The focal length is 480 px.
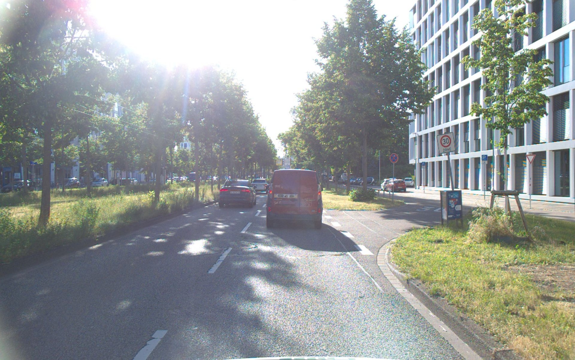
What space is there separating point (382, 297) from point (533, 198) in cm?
3169

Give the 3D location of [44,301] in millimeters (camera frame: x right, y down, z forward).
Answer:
(-3038, 1453, 5939)

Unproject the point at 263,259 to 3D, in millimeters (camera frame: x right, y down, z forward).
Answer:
(-535, 1471, 9044)

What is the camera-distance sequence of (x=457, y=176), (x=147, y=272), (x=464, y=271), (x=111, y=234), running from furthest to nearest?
(x=457, y=176), (x=111, y=234), (x=147, y=272), (x=464, y=271)

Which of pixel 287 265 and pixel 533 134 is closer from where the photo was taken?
pixel 287 265

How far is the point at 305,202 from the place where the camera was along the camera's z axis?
1417 cm

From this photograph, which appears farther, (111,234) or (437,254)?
(111,234)

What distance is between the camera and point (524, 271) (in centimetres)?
700

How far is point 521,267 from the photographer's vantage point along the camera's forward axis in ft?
25.4

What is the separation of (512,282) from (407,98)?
83.3 ft

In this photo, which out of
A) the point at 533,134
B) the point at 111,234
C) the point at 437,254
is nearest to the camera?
the point at 437,254

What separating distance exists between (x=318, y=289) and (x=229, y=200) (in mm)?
17026

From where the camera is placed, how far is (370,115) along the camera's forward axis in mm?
31147

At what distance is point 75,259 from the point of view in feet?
29.3

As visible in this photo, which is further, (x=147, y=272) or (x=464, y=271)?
(x=147, y=272)

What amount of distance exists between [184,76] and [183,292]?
16973 millimetres

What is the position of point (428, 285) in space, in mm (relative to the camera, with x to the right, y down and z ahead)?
(1828, 1391, 6503)

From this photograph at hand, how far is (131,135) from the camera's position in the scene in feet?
165

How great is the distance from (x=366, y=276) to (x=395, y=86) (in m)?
23.7

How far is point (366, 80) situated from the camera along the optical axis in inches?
1134

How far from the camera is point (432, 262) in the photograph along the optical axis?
8182mm

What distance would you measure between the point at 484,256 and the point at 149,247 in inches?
266

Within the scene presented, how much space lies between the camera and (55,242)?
9160mm
